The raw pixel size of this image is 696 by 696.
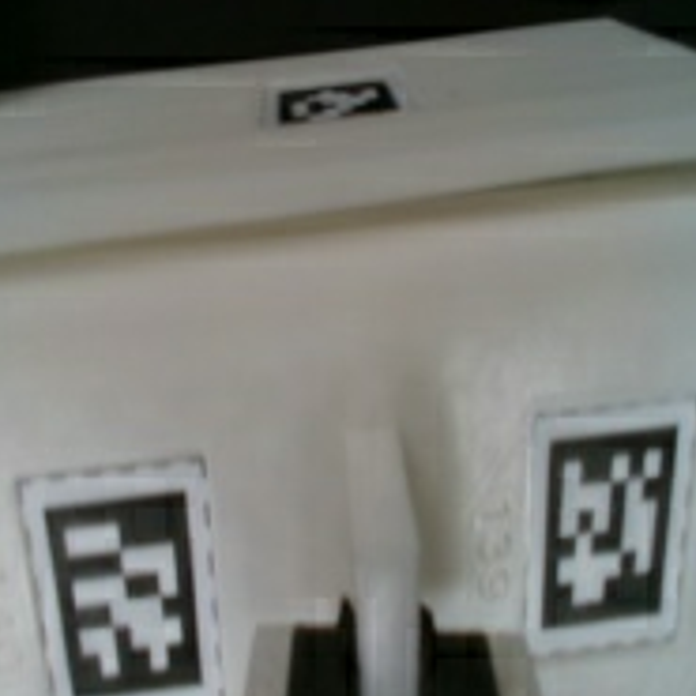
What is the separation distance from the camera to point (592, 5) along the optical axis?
132mm

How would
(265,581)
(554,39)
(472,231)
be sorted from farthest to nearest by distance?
(554,39) > (265,581) > (472,231)

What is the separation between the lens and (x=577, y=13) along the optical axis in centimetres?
13.2

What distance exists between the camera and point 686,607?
99mm

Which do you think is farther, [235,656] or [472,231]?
[235,656]

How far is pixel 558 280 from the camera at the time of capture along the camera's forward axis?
0.086 m

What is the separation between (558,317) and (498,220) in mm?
13

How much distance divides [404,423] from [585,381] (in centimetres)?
3.0

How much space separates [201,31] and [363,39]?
34 mm

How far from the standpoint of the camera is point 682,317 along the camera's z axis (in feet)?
0.288

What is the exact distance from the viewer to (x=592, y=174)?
0.085 metres

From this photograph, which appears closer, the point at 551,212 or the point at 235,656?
the point at 551,212

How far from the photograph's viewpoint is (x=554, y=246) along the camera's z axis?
8.5 cm

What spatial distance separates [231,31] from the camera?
0.408 feet

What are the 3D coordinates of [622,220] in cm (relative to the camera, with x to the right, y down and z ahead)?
(3.9, -1.0, 8.4)

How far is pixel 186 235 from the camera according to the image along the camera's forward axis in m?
0.094

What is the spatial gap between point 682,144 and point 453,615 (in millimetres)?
60

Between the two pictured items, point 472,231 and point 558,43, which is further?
point 558,43

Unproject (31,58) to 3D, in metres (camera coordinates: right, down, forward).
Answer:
(-0.064, -0.033, 0.121)

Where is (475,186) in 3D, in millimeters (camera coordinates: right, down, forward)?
(18, -13, 84)

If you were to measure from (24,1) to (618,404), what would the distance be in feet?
0.386

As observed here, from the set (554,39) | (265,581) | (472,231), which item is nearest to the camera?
(472,231)
